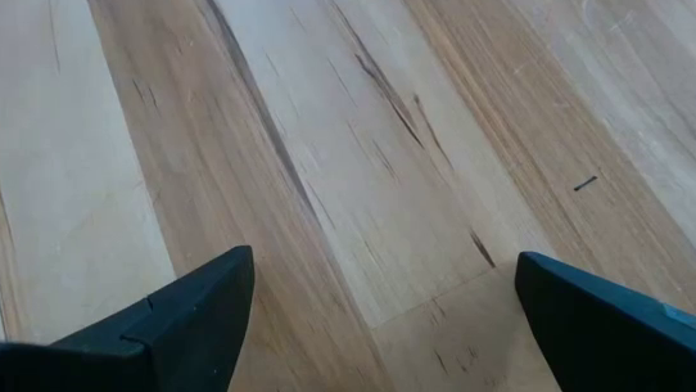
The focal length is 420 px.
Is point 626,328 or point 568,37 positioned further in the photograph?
point 568,37

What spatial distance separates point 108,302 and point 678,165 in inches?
6.76

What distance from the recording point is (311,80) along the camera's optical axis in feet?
0.453

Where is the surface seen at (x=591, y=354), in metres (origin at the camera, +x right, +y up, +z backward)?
(0.048, -0.031, -0.080)

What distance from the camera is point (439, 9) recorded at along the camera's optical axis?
141 millimetres

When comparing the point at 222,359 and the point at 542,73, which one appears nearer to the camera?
the point at 222,359

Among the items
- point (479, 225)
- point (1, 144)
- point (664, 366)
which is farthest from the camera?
point (1, 144)

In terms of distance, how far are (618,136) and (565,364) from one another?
0.072 m

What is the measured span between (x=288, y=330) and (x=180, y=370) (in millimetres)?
53

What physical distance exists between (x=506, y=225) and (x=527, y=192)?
0.47 inches

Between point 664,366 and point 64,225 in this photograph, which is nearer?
point 664,366

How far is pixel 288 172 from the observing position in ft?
0.426

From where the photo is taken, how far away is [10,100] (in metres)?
0.149

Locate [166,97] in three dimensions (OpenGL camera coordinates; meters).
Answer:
(-0.062, 0.034, -0.142)

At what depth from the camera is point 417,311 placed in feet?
0.374

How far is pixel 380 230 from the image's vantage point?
12.1cm

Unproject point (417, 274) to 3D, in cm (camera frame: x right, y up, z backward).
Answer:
(2.0, -2.2, -11.7)

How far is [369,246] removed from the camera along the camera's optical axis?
0.121 metres

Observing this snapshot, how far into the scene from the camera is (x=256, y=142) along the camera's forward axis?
5.27 inches

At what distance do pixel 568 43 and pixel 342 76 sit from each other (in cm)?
7.4

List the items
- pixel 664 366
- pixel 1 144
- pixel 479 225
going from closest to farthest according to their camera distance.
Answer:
pixel 664 366
pixel 479 225
pixel 1 144

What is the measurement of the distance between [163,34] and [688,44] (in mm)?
175

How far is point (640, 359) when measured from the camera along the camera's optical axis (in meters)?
0.069
